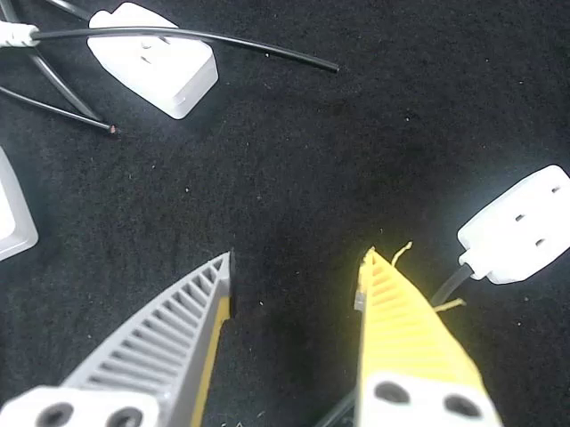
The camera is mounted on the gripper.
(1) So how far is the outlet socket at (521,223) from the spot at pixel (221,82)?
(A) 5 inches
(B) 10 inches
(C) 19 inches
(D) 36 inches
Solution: A
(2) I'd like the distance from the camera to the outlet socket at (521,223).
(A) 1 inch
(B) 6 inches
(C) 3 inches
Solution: B
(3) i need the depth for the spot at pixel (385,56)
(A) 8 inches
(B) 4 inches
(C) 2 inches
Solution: A
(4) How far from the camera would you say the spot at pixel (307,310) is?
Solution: 6 inches
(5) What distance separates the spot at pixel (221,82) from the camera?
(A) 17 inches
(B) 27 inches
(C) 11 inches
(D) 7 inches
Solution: D
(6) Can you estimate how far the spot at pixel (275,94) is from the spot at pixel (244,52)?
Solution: 1 inch
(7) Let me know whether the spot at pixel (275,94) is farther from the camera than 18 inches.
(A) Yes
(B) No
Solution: B
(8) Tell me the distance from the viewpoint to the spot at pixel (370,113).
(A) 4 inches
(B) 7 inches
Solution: B
